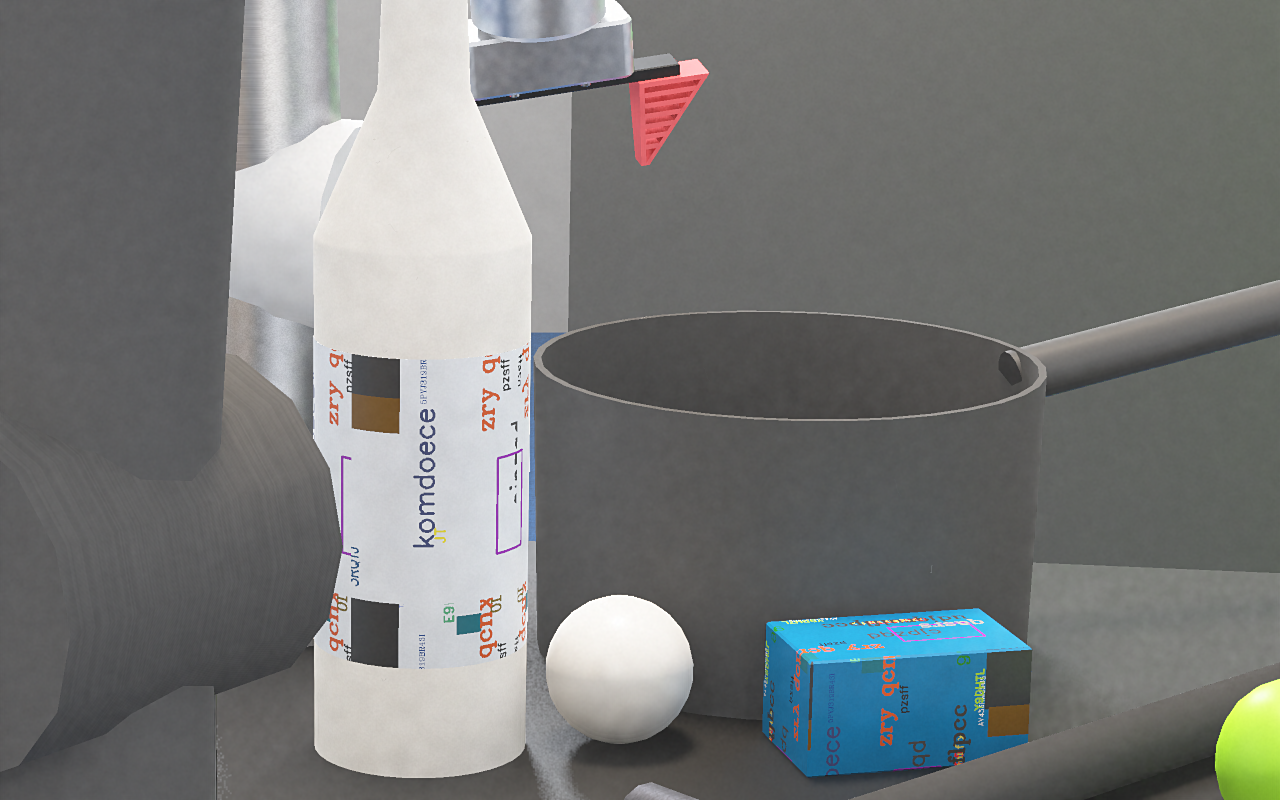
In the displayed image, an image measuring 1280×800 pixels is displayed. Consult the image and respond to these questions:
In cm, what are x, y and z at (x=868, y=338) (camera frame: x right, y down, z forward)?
(9.5, -2.6, 143.3)

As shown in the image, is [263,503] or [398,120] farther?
[398,120]

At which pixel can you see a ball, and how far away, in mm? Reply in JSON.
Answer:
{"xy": [619, 669], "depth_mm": 1217}

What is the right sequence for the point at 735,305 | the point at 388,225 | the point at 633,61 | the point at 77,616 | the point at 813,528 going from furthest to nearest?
the point at 735,305, the point at 633,61, the point at 813,528, the point at 388,225, the point at 77,616

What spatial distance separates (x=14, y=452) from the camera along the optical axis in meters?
0.88

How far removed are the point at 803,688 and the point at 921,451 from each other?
0.349 ft

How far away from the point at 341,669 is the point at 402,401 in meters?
0.10

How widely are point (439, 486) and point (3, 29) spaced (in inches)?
13.59

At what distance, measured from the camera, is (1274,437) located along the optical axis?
311.1 centimetres

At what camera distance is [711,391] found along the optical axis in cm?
144.0

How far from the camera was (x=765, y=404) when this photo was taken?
1.45 metres

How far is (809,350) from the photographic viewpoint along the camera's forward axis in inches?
56.70

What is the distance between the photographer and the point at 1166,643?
1.38 metres

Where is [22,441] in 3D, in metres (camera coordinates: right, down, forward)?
(-0.160, 0.011, 0.889)

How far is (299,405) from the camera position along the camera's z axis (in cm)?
135.1

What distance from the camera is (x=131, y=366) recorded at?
89.6 centimetres

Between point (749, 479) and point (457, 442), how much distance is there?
4.98 inches

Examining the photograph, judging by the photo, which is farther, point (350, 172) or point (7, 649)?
point (350, 172)

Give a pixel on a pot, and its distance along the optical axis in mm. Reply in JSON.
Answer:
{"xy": [812, 486], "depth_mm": 1253}
